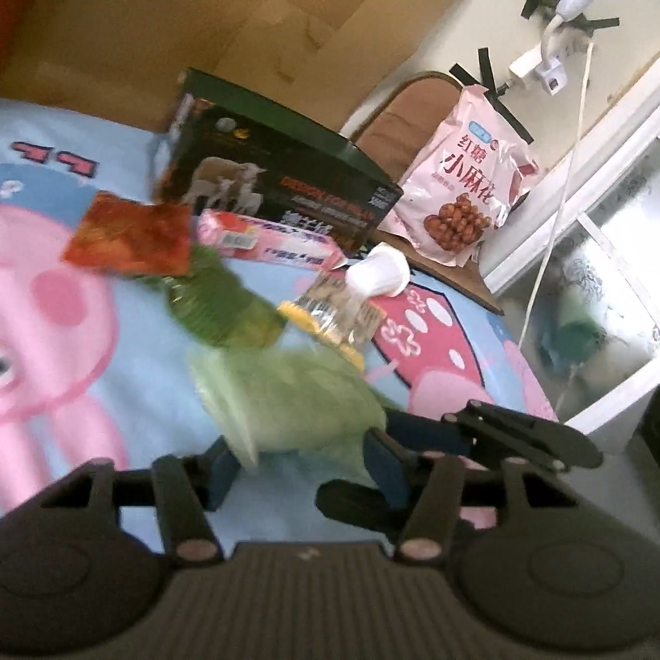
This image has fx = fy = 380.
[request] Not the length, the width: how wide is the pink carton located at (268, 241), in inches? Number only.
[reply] 1
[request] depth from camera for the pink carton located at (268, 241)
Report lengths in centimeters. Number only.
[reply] 25
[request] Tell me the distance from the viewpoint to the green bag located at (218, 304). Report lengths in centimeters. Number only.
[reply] 20
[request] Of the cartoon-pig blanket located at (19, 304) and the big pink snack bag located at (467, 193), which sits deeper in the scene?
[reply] big pink snack bag
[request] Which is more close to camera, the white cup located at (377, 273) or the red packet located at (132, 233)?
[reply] red packet
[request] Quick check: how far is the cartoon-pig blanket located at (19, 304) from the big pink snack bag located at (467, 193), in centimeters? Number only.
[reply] 47
